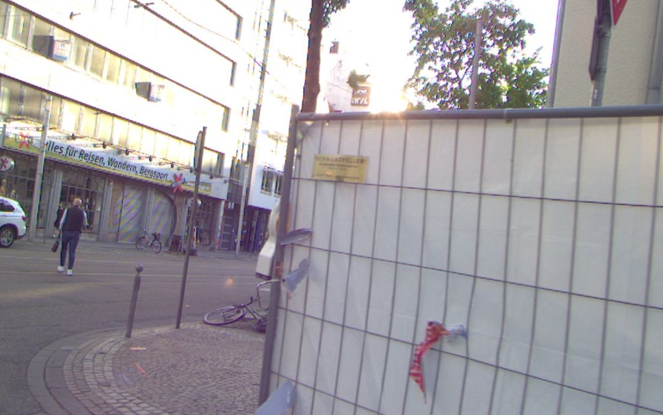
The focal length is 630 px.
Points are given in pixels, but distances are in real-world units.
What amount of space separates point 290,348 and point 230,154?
119ft

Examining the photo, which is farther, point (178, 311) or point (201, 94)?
point (201, 94)

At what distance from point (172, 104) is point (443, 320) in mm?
40999

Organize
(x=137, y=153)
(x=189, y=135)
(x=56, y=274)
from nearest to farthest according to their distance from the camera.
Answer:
1. (x=56, y=274)
2. (x=137, y=153)
3. (x=189, y=135)

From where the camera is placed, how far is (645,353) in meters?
1.80

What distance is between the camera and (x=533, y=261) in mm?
2034

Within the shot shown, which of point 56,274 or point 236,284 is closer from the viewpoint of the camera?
point 56,274

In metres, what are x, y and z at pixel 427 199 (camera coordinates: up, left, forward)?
(0.03, -0.33, 2.27)

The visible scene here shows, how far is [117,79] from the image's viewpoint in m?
34.2

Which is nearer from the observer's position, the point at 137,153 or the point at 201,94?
the point at 137,153

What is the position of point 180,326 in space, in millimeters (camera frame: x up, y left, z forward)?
(-1705, 2261, 9223)

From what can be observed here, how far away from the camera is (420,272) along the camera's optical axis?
7.50 feet

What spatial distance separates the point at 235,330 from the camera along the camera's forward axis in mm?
9828

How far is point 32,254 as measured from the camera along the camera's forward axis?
778 inches

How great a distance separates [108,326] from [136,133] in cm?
3195

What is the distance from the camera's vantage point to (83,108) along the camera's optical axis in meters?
31.0

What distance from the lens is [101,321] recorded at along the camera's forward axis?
914cm

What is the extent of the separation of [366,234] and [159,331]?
7.11 m

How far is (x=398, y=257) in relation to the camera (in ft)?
7.72

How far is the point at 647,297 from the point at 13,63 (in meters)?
29.6

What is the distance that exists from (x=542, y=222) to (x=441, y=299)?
43 cm

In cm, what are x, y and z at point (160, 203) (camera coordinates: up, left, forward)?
(25, 1065, 3843)

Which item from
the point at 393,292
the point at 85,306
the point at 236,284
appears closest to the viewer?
the point at 393,292
